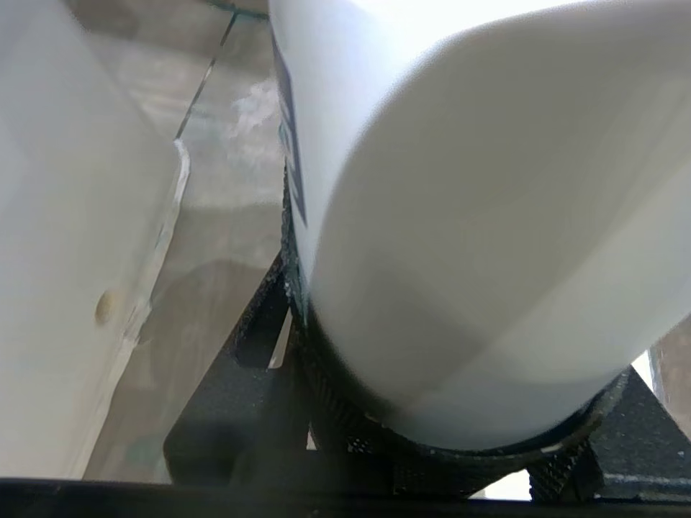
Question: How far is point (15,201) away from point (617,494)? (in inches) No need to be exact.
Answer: Just about 8 in.

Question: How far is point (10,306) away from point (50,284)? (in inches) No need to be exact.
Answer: Just about 1 in.

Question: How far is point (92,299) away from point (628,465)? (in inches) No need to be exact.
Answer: Just about 9 in.

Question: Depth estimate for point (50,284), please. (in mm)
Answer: Depth: 200 mm.

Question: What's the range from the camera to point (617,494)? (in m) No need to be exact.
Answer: Maybe 0.07 m.

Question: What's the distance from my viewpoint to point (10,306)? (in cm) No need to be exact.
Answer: 18 cm from the camera.

